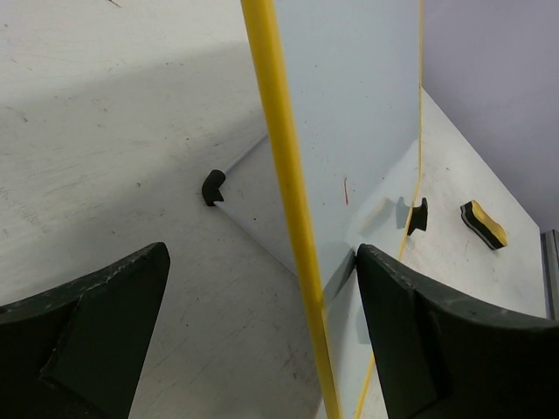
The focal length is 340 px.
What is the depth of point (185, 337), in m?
0.164
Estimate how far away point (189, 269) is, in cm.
18.3
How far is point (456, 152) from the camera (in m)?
0.589
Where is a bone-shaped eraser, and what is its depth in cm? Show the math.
Pixel: (482, 223)
Edges: (463, 205), (504, 246)
Size in the image = √((504 - 463)² + (246 - 205)²) = 58 px
Real size ≈ 7.5 cm
Depth = focal length · real size / size in the image = 340 · 7.5 / 58 = 44.0 cm
